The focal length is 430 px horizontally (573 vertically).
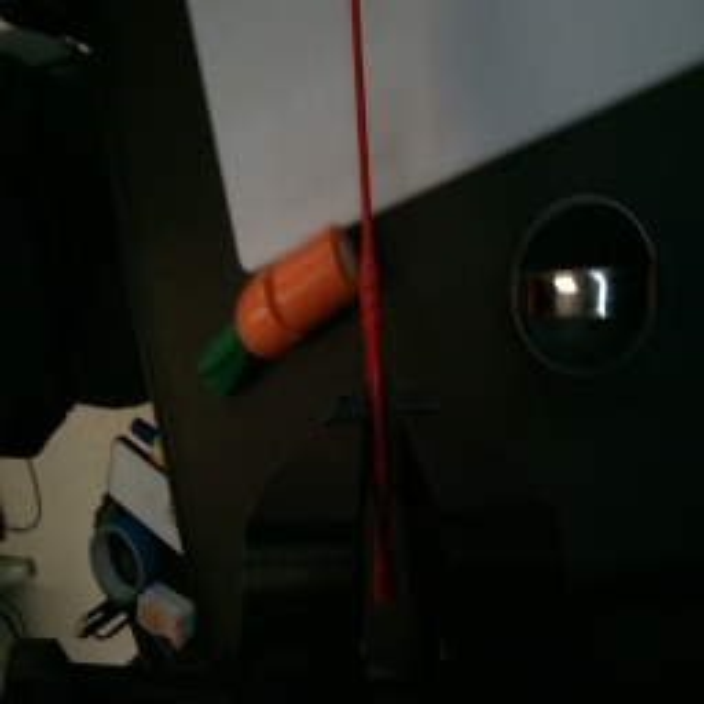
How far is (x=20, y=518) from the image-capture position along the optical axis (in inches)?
53.42

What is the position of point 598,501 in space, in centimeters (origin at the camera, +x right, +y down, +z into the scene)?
(12.0, 5.5, 21.0)

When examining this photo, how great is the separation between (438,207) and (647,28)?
0.341 ft

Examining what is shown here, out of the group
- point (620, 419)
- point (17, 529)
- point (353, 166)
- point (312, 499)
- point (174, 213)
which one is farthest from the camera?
point (17, 529)

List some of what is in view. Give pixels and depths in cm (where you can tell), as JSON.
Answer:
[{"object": "knife", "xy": [372, 306]}, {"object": "carrot", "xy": [287, 298], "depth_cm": 22.2}]

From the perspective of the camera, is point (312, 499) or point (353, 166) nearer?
point (312, 499)

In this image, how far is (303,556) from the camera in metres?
0.071

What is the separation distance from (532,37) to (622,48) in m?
0.039

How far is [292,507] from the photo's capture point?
0.256ft

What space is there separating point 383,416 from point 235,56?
9.09 inches

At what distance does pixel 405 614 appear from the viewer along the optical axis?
0.261 metres

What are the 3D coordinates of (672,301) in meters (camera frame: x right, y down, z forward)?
(0.142, -0.017, 0.190)

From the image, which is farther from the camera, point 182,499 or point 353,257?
point 182,499

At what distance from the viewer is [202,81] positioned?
283 mm

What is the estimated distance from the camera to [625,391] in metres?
0.201

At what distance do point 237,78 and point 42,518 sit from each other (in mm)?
1460

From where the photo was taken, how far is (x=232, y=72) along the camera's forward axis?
0.272 meters

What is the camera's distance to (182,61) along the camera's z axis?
0.288 metres
